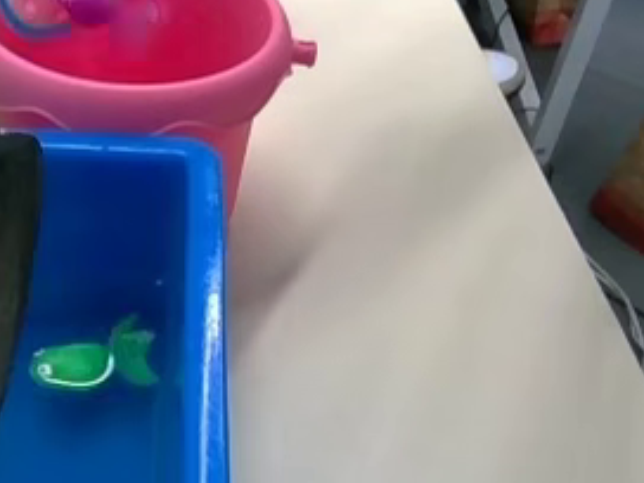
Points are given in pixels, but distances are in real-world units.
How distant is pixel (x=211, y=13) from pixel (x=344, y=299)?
10.7 cm
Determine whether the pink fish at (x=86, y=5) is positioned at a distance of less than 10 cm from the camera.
Nope
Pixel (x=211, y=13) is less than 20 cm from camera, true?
Nope
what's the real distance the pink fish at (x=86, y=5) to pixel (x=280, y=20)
6.6 cm
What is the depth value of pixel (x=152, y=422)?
25.3 cm
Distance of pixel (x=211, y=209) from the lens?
23.3 cm
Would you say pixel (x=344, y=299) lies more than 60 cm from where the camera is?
Nope
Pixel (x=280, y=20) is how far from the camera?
28.6 cm
